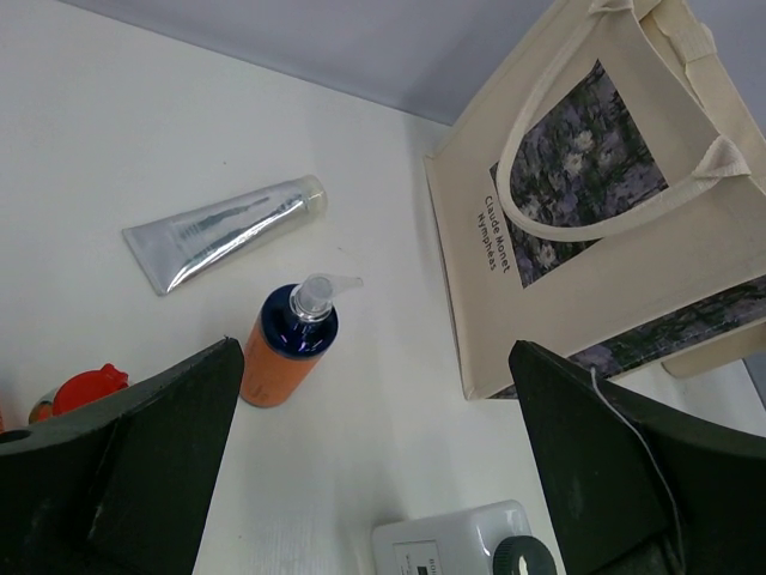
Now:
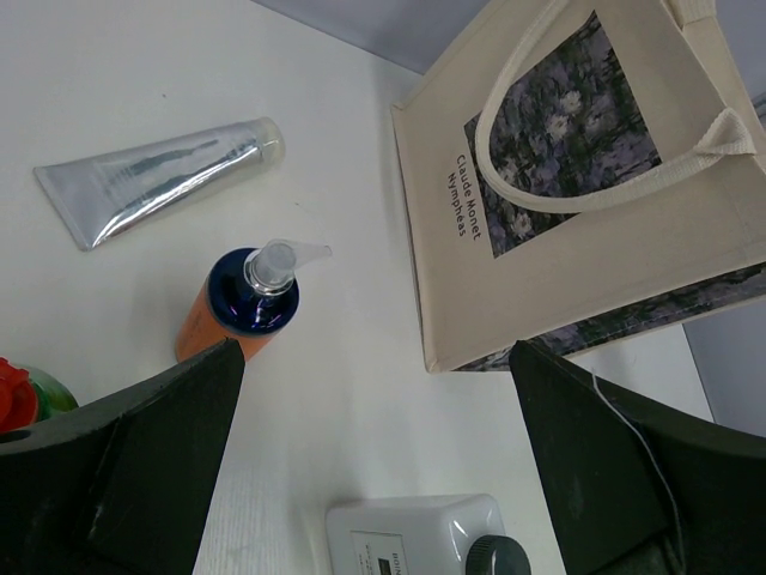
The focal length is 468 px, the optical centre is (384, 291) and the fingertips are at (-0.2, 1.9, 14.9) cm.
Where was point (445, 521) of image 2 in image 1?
[473, 522]
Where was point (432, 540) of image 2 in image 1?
[463, 542]
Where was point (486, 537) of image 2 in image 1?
[511, 538]
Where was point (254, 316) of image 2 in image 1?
[300, 342]
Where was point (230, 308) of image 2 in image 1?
[280, 336]
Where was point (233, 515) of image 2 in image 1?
[286, 530]
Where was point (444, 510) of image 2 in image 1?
[472, 513]
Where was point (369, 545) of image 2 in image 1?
[409, 555]
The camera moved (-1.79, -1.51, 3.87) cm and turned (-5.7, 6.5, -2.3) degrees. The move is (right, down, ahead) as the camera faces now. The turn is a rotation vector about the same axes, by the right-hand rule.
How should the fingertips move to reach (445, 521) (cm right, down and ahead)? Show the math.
In image 1: (473, 522)
Lens distortion: small
With the camera's turn undone = (473, 522) rotated by (5.7, -6.5, 2.3) degrees = (408, 466)
Shift in y = 466 - 521 = -55 px
Pixels from centre = 466 - 291 = 175 px
Depth = (focal length · move down - pixels from centre · move ahead) / shift = (468 · (-1.51) - 175 · 3.87) / (-55) = (-706.68 - 677.25) / (-55) = -1383.93 / (-55) = 25.2 cm
Right of the camera = (x - centre x) · depth / focal length = (445 - 384) · 25.2 / 468 = 3.3 cm
Down from the camera = (y - centre y) · depth / focal length = (521 - 291) · 25.2 / 468 = 12.4 cm
Offset = (right, down, depth) - fingertips = (3.3, 12.4, 25.2) - (-0.2, 1.9, 14.9) = (3.5, 10.5, 10.3) cm
If I closed now, would that point be between the fingertips? no
